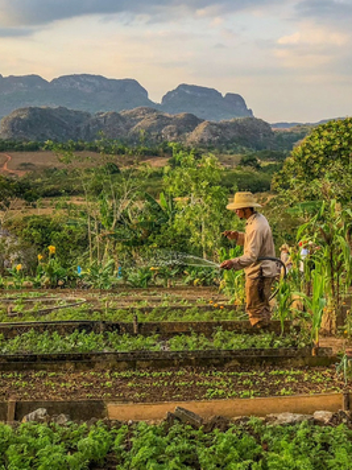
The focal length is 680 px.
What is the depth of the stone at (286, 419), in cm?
429.5
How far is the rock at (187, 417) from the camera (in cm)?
421.9
